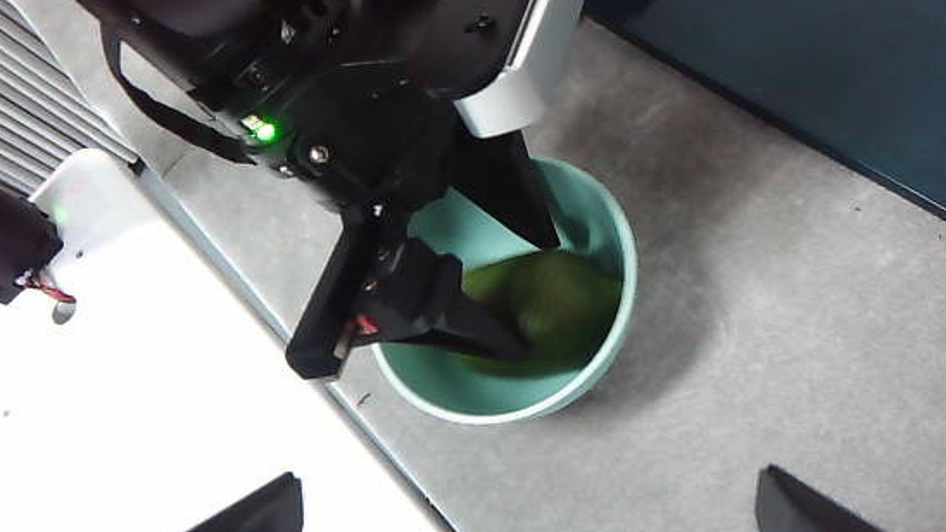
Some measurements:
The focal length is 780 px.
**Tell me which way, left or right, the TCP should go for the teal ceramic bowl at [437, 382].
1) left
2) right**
1

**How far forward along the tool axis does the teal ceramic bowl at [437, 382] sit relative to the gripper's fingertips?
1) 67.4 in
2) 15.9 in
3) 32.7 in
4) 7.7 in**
4

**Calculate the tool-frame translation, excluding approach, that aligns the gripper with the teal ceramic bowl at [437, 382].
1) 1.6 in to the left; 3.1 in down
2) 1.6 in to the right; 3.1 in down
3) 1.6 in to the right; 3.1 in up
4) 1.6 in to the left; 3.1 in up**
1

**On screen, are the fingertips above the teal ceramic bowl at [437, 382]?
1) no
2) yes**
1

